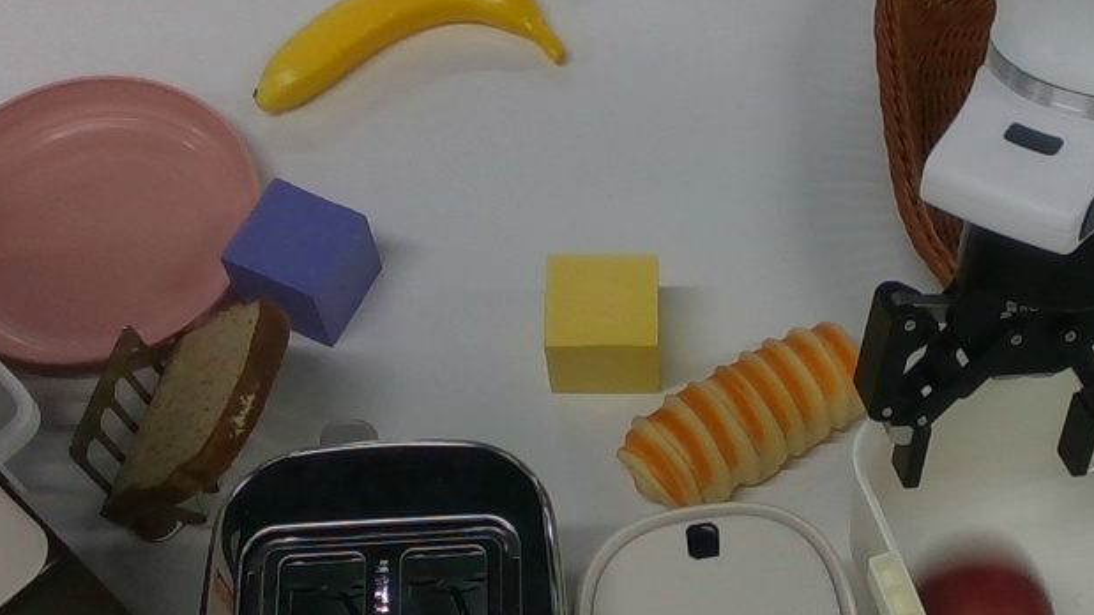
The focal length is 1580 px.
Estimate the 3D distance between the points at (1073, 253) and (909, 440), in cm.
13.0
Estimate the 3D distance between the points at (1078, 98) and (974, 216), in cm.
5.9
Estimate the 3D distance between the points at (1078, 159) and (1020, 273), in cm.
7.7
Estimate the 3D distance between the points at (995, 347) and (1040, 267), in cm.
5.3
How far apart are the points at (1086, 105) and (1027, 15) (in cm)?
4.1
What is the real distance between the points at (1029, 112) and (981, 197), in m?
0.043
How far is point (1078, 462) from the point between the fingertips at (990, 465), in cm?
4.2
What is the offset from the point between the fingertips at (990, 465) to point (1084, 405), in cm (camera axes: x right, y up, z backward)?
4.2, 2.9, 1.4
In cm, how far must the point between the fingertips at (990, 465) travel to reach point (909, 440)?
5.5
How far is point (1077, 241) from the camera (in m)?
0.580
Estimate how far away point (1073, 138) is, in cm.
58.8
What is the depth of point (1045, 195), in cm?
57.3
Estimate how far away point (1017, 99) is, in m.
0.601
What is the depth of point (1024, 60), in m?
0.603
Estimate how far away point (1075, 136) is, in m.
0.588
